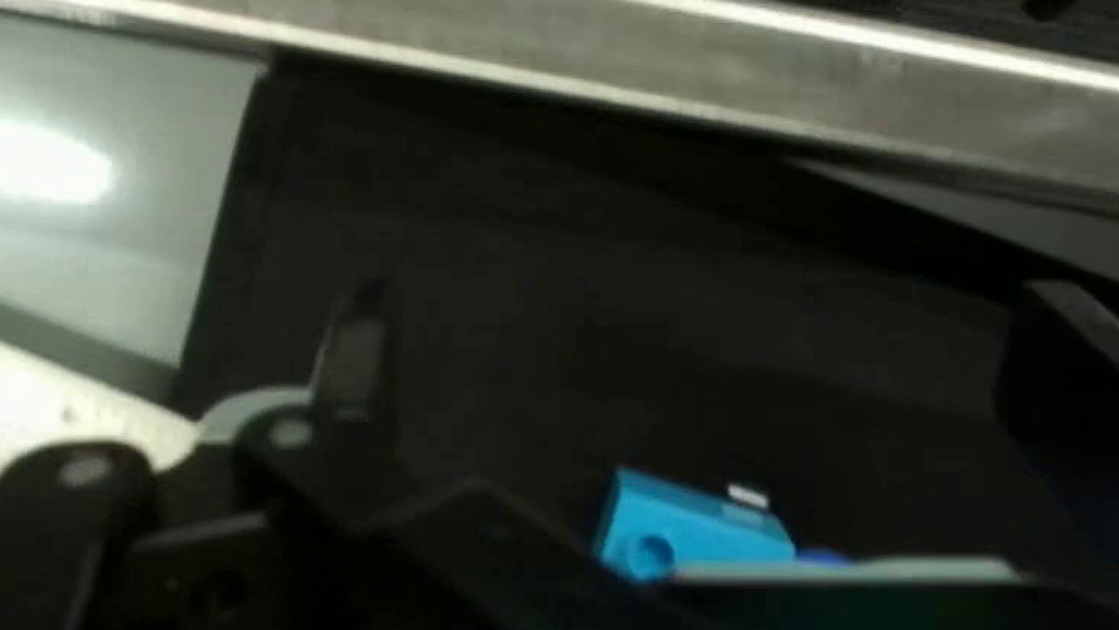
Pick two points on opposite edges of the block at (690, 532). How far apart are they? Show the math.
Actual size ≈ 5.3 cm
Opposite edges: (600, 519), (846, 557)
Size in the image = √((846 − 600)² + (557 − 519)²) = 249 px
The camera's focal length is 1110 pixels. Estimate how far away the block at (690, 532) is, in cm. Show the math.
Depth = focal length × actual size / size in the image = 1110 × 5.3 / 249 = 23.6 cm
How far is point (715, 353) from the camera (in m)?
0.226
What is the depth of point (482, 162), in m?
0.226
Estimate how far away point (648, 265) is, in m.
0.225
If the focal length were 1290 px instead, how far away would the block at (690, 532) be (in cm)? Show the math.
Depth = focal length × actual size / size in the image = 1290 × 5.3 / 249 = 27.5 cm
